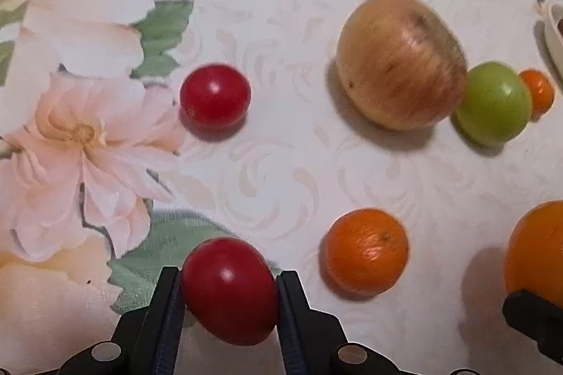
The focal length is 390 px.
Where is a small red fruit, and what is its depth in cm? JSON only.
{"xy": [230, 304], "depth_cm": 10.0}
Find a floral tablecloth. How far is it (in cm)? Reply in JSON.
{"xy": [296, 174], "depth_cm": 18.1}
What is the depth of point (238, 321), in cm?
10.1
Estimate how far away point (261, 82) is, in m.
0.202
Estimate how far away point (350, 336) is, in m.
0.152
